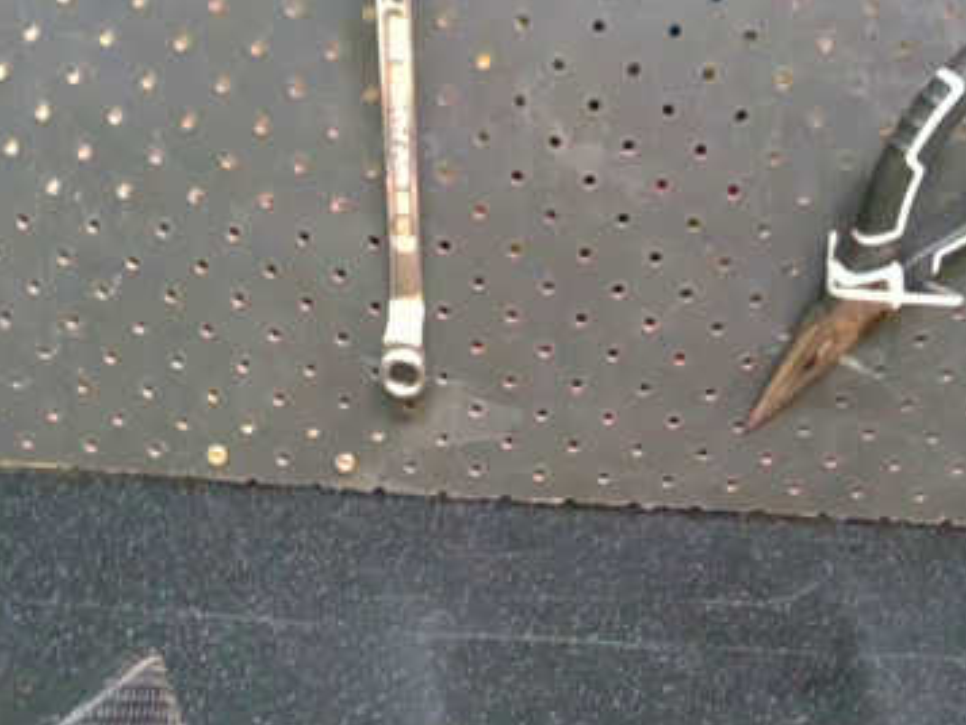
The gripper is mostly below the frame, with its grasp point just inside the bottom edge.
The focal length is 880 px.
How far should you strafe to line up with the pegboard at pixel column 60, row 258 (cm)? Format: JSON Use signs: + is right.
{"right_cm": -20.9}
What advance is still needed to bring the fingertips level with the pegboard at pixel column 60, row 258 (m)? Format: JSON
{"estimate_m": 0.227}
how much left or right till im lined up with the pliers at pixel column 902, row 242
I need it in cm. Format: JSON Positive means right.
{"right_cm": 10.1}
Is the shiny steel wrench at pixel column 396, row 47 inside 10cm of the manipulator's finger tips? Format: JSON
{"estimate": false}
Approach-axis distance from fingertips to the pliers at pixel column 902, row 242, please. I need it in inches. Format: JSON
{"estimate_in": 9.5}
